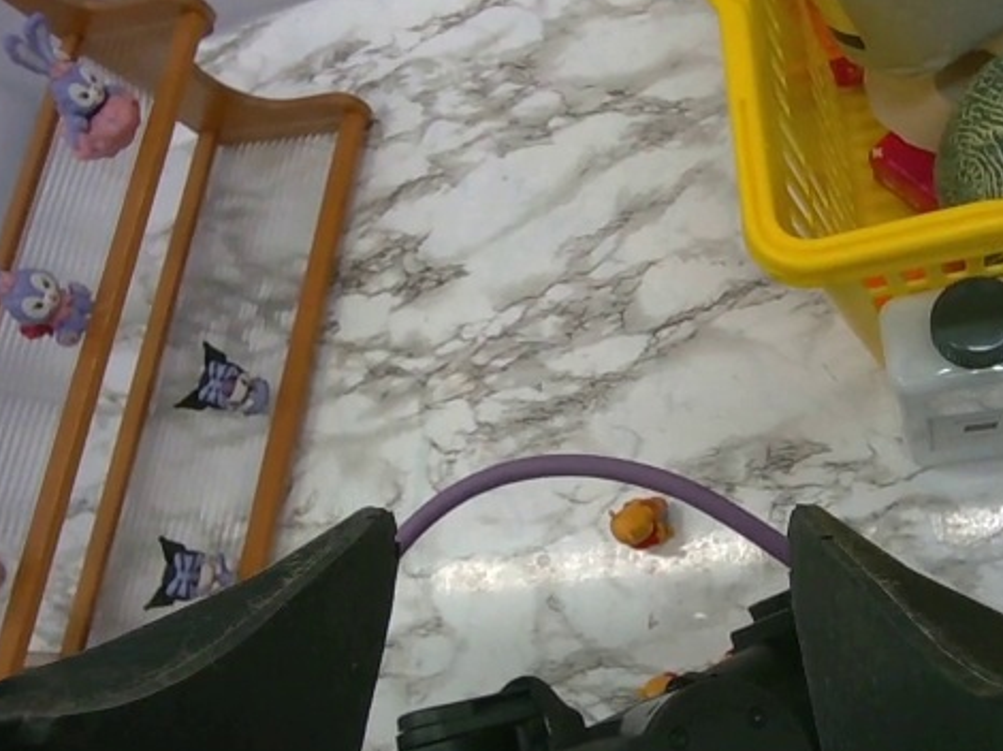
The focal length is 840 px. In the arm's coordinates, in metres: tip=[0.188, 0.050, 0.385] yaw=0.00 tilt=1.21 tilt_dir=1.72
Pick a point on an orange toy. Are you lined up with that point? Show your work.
Orange toy: pixel (639, 525)
Where the gripper would land if lowered vertically: (845, 630)
Error right in the picture: about -0.110 m
Error up in the picture: about 0.061 m
Picture right, in the arm's axes = (cos(yaw), sin(yaw)) = (cos(0.00), sin(0.00)) = (1.000, 0.000)
Picture up, in the arm's axes = (-sin(yaw), cos(yaw)) = (0.000, 1.000)
Move = error right * picture right + error up * picture up = -0.110 * (1.000, 0.000) + 0.061 * (0.000, 1.000) = (-0.110, 0.061) m
Target = tip + move = (0.188, 0.050) + (-0.110, 0.061) = (0.078, 0.111) m
Distance to move = sqrt((-0.110)^2 + 0.061^2) = 0.126 m
Lined up (within 0.02 m)? 0.126 >= 0.02, so no
